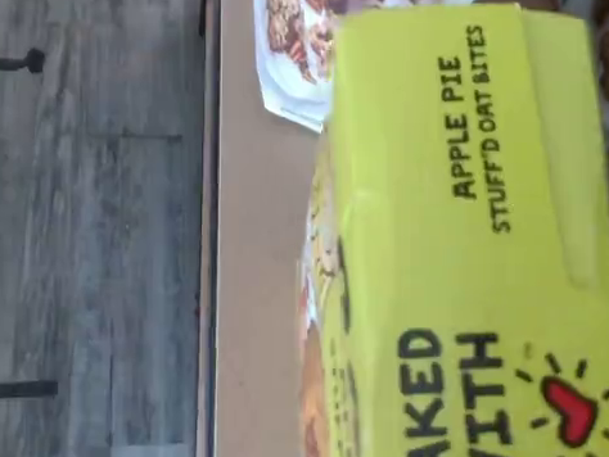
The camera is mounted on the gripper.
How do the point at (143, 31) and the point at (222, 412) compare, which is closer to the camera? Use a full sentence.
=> Comparing the point at (143, 31) and the point at (222, 412), the smaller distance from the camera belongs to the point at (222, 412).
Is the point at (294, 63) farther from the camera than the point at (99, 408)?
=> No.
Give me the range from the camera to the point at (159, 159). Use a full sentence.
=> The camera is separated from the point at (159, 159) by 1.071 metres.
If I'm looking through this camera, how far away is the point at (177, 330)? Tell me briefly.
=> The depth of the point at (177, 330) is 0.988 metres.
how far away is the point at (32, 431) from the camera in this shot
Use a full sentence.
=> The range from the camera to the point at (32, 431) is 0.919 metres.
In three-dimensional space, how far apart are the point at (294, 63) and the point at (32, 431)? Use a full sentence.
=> The straight-line distance between the point at (294, 63) and the point at (32, 431) is 0.780 metres.
